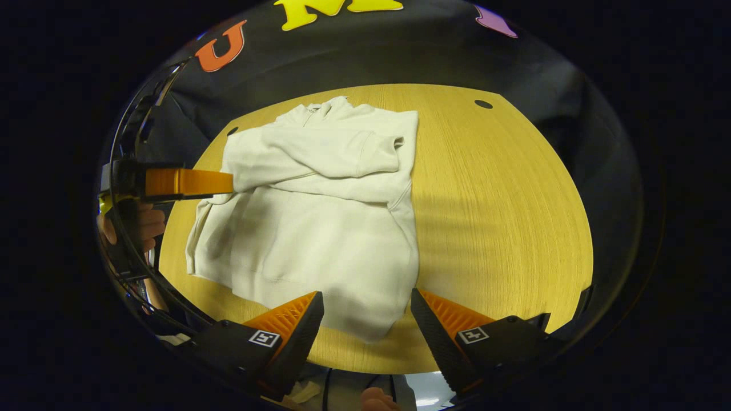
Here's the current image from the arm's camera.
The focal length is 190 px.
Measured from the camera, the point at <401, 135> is 287 mm away.
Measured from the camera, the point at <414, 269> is 180 mm away.
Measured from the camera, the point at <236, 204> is 262 mm away.
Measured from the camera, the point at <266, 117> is 477 mm away.
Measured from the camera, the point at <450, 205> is 217 mm away.
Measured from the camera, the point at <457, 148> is 266 mm away.
